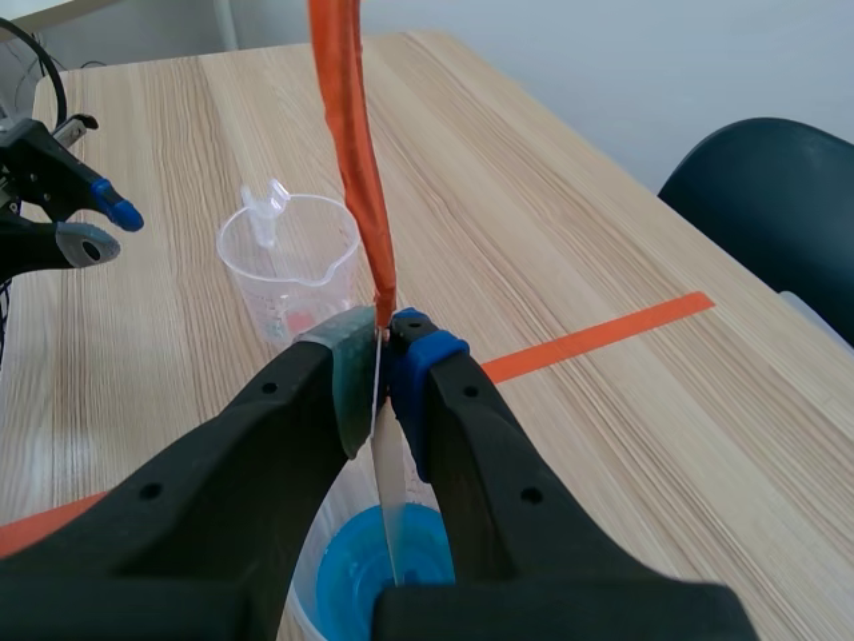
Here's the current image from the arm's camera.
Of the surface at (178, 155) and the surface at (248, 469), the surface at (178, 155) is lower.
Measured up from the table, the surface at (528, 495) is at 24.3 centimeters.
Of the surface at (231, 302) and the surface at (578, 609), the surface at (578, 609) is higher.
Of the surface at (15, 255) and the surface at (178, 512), the surface at (178, 512) is higher.
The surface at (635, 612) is 26.0 centimeters above the table.
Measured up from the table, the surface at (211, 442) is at 24.2 centimeters.
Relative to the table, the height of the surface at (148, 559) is 24.9 centimeters.
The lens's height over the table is 30.9 centimeters.
